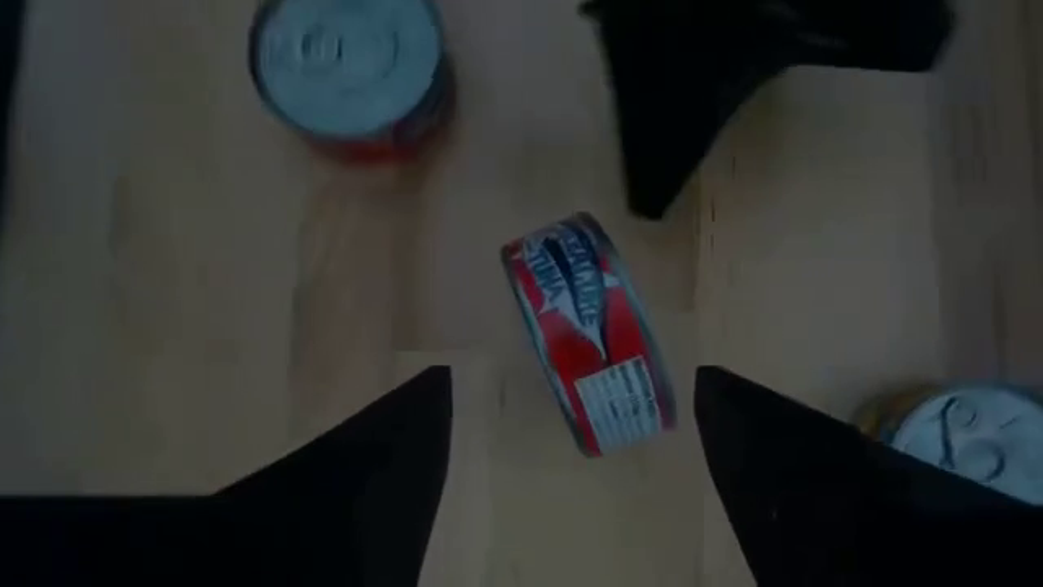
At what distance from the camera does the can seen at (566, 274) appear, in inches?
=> 6.2 inches
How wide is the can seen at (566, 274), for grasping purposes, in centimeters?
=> 3.4 centimeters
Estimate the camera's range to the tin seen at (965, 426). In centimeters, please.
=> 20.2 centimeters
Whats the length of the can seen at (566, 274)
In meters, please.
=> 0.071 meters
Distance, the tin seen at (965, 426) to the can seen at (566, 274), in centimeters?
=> 17.3 centimeters
